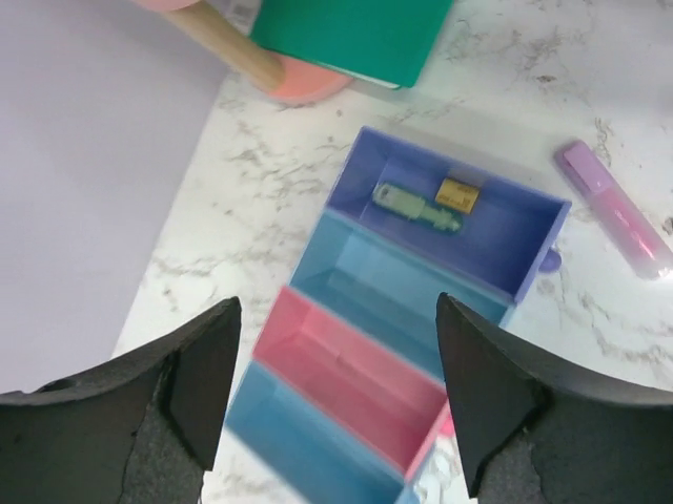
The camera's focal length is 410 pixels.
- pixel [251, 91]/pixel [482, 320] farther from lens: Pixel [251, 91]
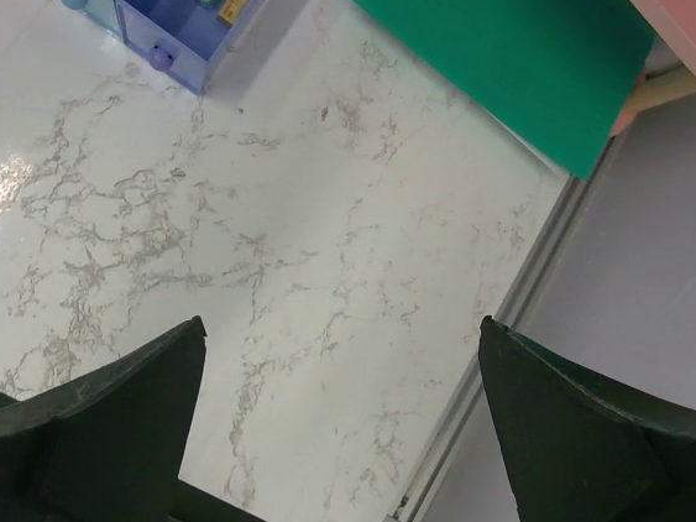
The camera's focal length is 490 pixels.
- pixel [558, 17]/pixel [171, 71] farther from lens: Pixel [558, 17]
